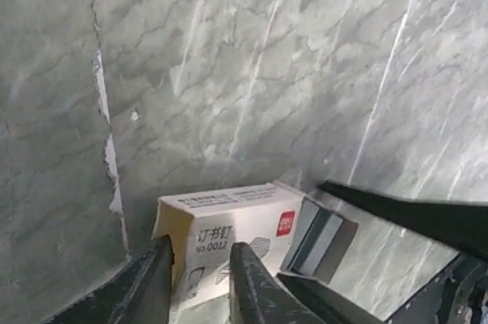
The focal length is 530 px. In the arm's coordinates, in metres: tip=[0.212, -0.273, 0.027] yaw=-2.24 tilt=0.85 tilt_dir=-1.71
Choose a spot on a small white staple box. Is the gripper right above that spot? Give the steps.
Small white staple box: at (203, 222)
Going straight down, the gripper lands at: (200, 251)
Offset right in the picture ≈ -0.001 m
Offset up in the picture ≈ 0.012 m
Picture right, in the arm's axes = (cos(yaw), sin(yaw)) = (cos(-2.24), sin(-2.24)) = (-0.620, -0.784)
Picture up, in the arm's axes = (-sin(yaw), cos(yaw)) = (0.784, -0.620)
Move = offset right × picture right + offset up × picture up = -0.001 × (-0.620, -0.784) + 0.012 × (0.784, -0.620) = (0.010, -0.007) m
Goal = tip + move = (0.212, -0.273) + (0.010, -0.007) = (0.222, -0.280) m
Distance to move = √(0.010² + (-0.007)²) = 0.012 m
Lined up (within 0.02 m)? 0.012 < 0.02, so yes
